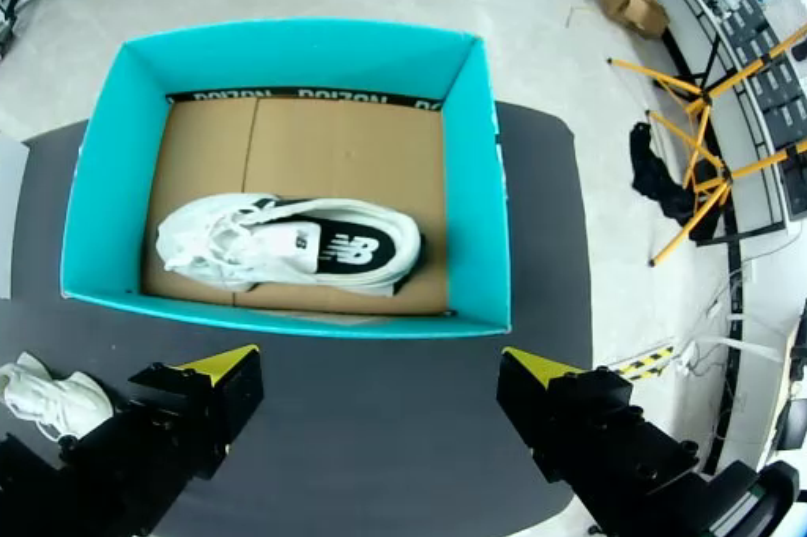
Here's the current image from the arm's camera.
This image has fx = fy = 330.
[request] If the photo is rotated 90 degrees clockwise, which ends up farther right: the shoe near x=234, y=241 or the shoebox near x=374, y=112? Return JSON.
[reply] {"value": "the shoebox"}
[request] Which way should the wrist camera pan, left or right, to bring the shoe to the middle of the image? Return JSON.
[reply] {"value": "left"}
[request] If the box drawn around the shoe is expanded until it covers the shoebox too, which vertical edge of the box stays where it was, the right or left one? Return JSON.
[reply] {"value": "left"}
